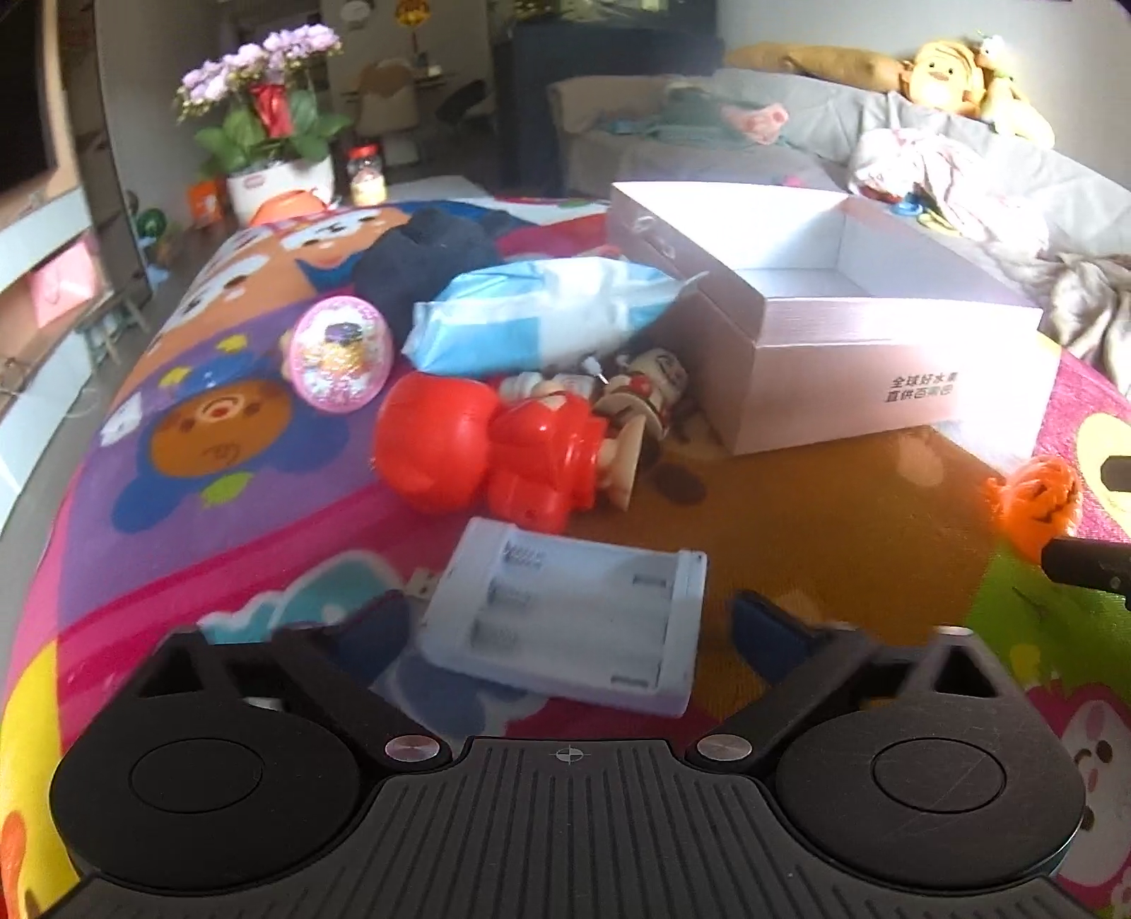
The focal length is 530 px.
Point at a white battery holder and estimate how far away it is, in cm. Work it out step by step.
Pixel: (565, 619)
Opposite edges: (432, 595), (699, 636)
Apparent span = √((699 - 432)² + (636 - 595)²) = 270 px
True span ≈ 7.3 cm
Depth = focal length · true span / apparent span = 530 · 7.3 / 270 = 14.3 cm
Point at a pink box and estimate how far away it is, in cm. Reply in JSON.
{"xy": [835, 353], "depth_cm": 17.6}
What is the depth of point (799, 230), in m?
0.332
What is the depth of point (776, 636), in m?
0.109
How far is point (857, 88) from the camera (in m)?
1.092
